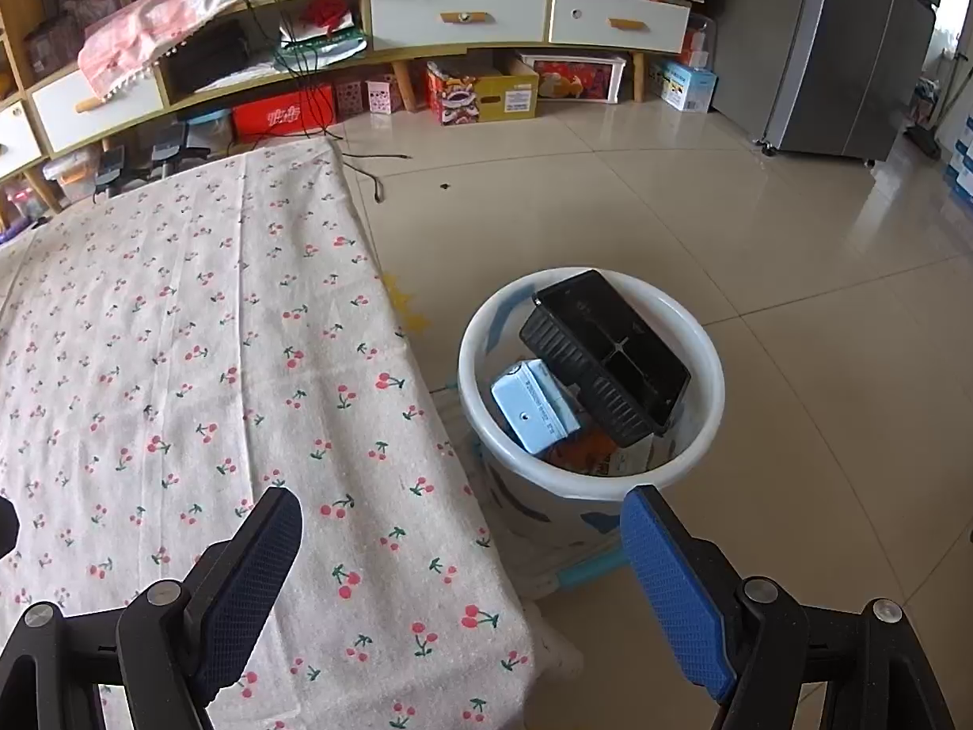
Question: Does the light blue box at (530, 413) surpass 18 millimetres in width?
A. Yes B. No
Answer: A

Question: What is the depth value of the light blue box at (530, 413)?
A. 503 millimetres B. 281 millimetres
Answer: B

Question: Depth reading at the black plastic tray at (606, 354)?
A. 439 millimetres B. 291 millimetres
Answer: B

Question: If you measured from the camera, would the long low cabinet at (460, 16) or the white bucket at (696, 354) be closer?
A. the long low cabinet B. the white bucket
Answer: B

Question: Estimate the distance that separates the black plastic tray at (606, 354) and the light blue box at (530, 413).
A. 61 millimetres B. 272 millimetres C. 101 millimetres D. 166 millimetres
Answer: A

